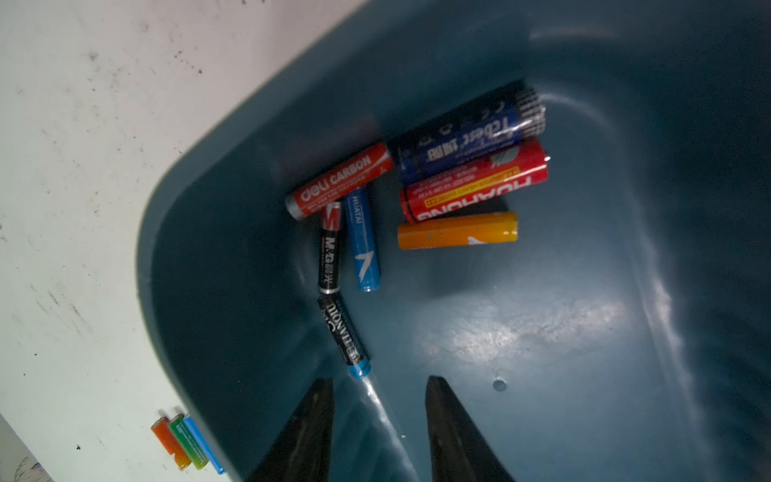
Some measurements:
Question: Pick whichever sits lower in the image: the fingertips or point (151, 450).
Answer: point (151, 450)

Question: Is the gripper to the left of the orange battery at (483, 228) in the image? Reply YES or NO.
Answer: YES

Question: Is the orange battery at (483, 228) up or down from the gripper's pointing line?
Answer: up

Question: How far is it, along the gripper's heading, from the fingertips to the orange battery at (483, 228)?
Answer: approx. 2.5 centimeters

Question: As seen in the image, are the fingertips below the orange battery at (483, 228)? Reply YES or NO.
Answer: YES

